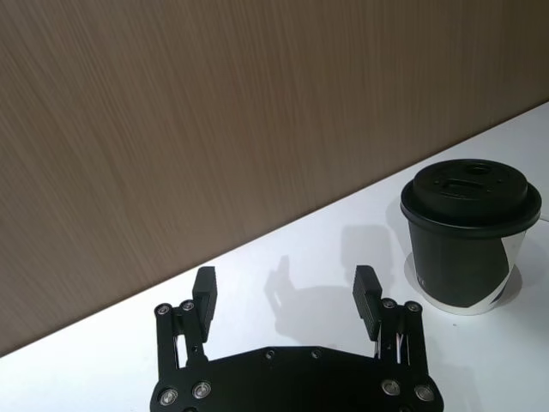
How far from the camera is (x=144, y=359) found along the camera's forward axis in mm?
301

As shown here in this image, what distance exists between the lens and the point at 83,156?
1.011 feet

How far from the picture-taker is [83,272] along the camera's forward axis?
34.8cm

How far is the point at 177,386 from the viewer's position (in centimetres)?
10.8

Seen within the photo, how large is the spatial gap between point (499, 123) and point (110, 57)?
0.60 metres

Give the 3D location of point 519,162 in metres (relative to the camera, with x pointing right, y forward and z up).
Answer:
(0.332, 0.452, 0.061)

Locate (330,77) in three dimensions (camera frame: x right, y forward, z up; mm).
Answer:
(67, 393, 152)

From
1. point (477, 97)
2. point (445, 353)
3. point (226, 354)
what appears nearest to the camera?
point (445, 353)

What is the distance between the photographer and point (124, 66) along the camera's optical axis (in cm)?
29.6

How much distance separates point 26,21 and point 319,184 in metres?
0.33

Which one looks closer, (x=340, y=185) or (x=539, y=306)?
(x=539, y=306)

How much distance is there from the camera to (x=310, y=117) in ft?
1.32

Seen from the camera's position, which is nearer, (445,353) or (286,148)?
(445,353)

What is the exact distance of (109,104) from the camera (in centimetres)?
30.2

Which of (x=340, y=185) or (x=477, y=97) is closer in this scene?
(x=340, y=185)

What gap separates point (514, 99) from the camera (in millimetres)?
569

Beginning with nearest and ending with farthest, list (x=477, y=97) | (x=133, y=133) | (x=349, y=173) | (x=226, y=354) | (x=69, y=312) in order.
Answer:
(x=226, y=354)
(x=133, y=133)
(x=69, y=312)
(x=349, y=173)
(x=477, y=97)

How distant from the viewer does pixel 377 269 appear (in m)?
0.34

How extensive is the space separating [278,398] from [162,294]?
0.30 m

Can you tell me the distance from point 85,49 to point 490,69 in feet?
1.79

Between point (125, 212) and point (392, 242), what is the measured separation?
283 millimetres

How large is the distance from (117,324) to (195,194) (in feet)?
0.51

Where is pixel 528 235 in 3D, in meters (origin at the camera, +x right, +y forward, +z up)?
(0.252, 0.330, -0.028)
